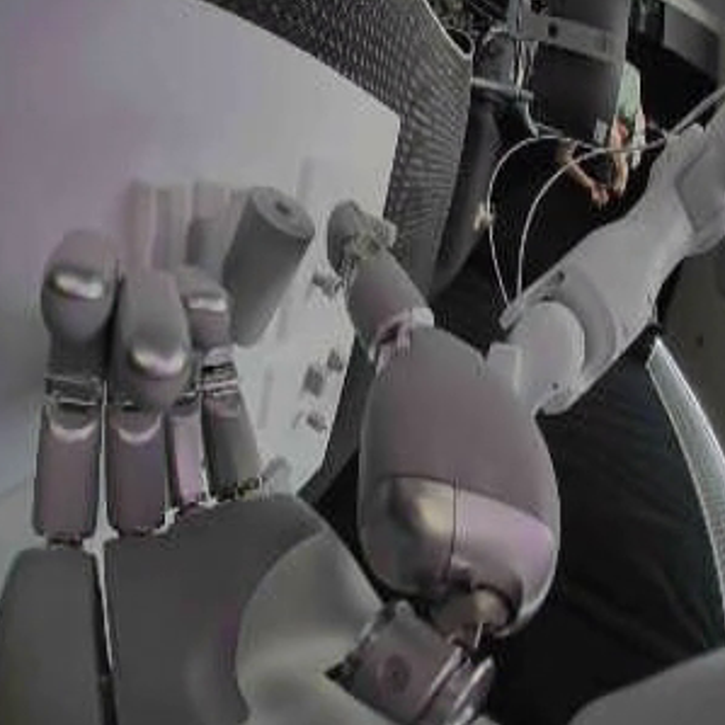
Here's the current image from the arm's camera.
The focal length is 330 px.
the surface at 200,202 camera range (inches): 5
deeper object, the surface at 408,132 vs the surface at 49,27: surface at 408,132
the surface at 415,20 depth from viewpoint (inches): 11
the surface at 93,221 camera range (inches): 3
point-to-point distance the surface at 49,27–the surface at 415,20 (inches): 13
greater camera distance (the surface at 355,54, the surface at 282,144): surface at 355,54
distance between the surface at 93,221 and the surface at 355,54 (inches): 8
